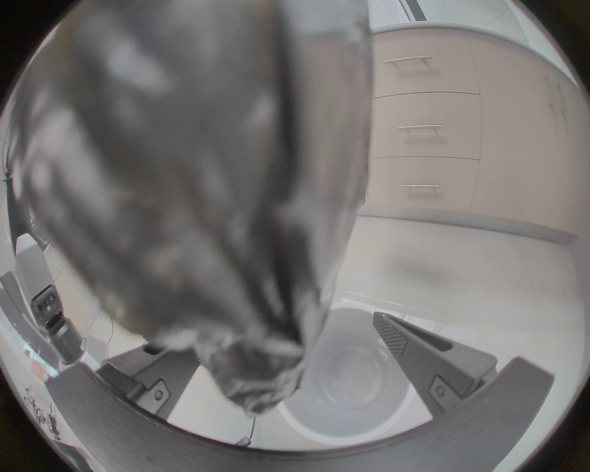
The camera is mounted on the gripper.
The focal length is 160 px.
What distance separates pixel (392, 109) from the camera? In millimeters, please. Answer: 394mm
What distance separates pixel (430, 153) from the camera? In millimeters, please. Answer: 414mm
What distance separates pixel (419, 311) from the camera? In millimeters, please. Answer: 394mm
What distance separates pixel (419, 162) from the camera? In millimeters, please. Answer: 458mm
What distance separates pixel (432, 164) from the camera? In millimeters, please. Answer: 432mm
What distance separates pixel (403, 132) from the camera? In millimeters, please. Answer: 426mm
